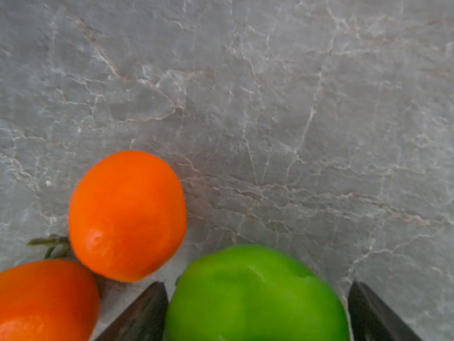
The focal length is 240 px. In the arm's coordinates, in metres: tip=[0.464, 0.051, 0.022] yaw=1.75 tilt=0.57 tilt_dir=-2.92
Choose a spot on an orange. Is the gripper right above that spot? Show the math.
Orange: at (127, 214)
Going straight down, the gripper lands at: (257, 295)
Gap right in the image ≈ -0.044 m
Gap up in the image ≈ 0.029 m
Image right, in the arm's axes = (cos(yaw), sin(yaw)) = (cos(1.75), sin(1.75)) = (-0.178, 0.984)
Image up, in the arm's axes = (-sin(yaw), cos(yaw)) = (-0.984, -0.178)
Move = gap right × image right + gap up × image up = -0.044 × (-0.178, 0.984) + 0.029 × (-0.984, -0.178) = (-0.021, -0.048) m
New position = tip + move = (0.464, 0.051) + (-0.021, -0.048) = (0.443, 0.003) m
Length of the move = √((-0.021)² + (-0.048)²) = 0.052 m
Lined up (within 0.02 m)? 0.052 ≥ 0.02, so no
